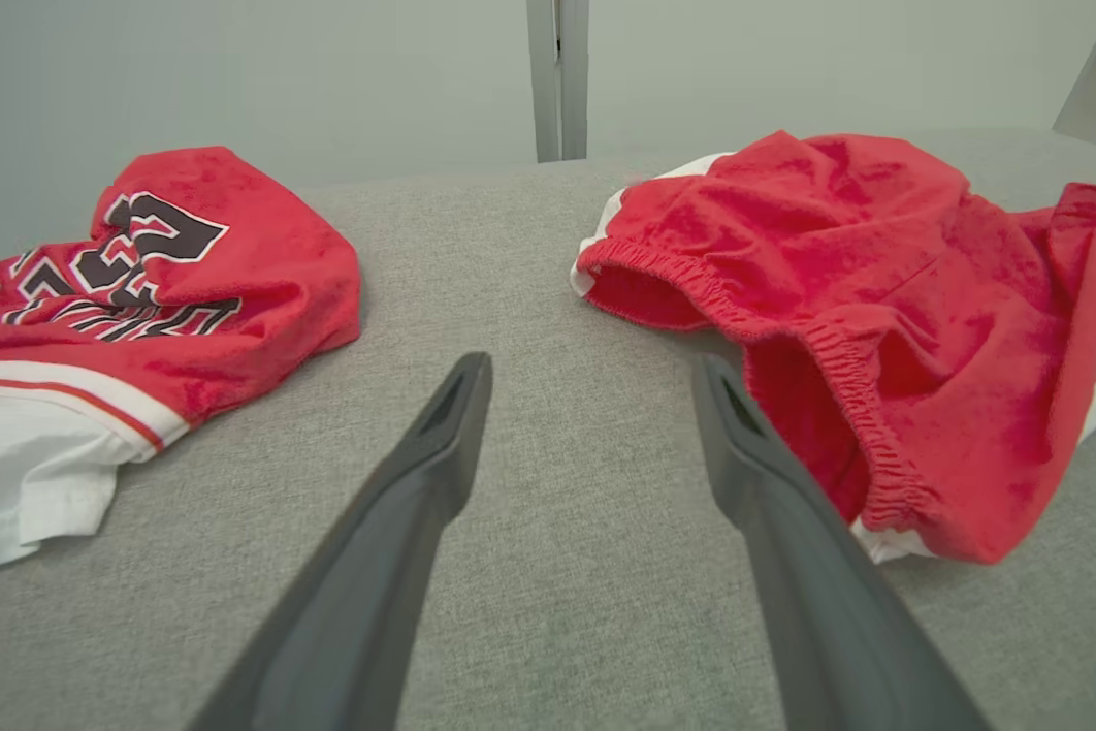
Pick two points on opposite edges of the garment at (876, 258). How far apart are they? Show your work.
Physical size ≈ 21.5 cm
Edges: (751, 146), (1079, 440)
Size in pixels = sqrt((1079 - 751)^2 + (440 - 146)^2) = 440 px
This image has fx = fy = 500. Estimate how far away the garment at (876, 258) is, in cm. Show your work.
Depth = focal length * physical size / size in pixels = 500 * 21.5 / 440 = 24.4 cm
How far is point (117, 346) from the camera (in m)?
0.206
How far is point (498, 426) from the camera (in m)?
0.208
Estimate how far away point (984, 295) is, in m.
0.251
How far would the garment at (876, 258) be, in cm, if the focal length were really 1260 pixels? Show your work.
Depth = focal length * physical size / size in pixels = 1260 * 21.5 / 440 = 61.6 cm
